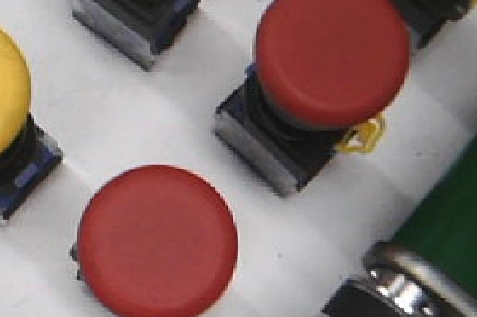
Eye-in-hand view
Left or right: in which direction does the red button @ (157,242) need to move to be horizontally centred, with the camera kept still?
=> Right.
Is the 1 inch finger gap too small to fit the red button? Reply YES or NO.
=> YES.
